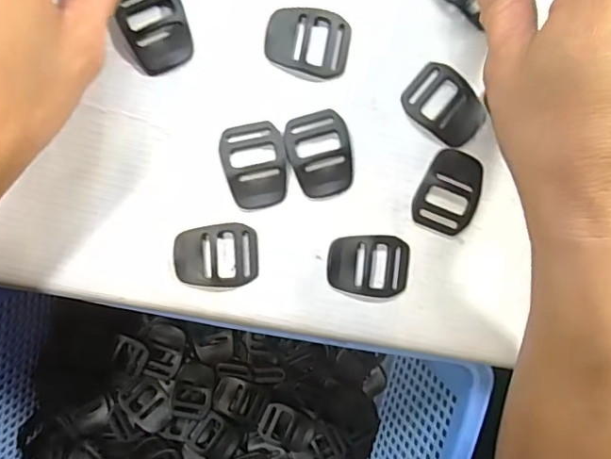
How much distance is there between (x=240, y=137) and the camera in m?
0.246

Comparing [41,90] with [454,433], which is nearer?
[41,90]

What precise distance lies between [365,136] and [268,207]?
0.056 m

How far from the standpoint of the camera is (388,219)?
0.260 meters

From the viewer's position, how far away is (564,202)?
0.194 m

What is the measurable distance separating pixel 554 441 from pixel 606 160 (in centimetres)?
11.2

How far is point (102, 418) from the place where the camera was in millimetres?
358

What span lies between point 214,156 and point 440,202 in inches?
4.29

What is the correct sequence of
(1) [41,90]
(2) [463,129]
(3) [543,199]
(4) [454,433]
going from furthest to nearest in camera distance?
(4) [454,433] > (2) [463,129] > (3) [543,199] > (1) [41,90]

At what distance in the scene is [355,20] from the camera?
255 millimetres

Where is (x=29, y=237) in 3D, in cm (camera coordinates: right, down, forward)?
(-12.4, 0.4, 23.0)

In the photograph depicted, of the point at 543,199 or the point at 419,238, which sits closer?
the point at 543,199

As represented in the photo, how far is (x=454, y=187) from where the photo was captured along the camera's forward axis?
26.4cm

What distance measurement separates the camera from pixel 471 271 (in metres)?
0.268

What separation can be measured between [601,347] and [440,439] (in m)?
0.161

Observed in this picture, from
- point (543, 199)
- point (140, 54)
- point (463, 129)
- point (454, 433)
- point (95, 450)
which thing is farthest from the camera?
point (95, 450)

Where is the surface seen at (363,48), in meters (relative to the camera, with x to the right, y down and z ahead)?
(0.026, -0.083, 0.256)

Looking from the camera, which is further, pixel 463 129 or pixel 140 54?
pixel 463 129

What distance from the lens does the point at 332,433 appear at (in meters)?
0.390

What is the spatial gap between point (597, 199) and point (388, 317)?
105mm

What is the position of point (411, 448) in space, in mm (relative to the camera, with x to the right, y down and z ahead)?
(70, 146, 362)

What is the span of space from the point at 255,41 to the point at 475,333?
0.173 metres

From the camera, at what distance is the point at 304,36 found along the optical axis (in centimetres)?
24.7
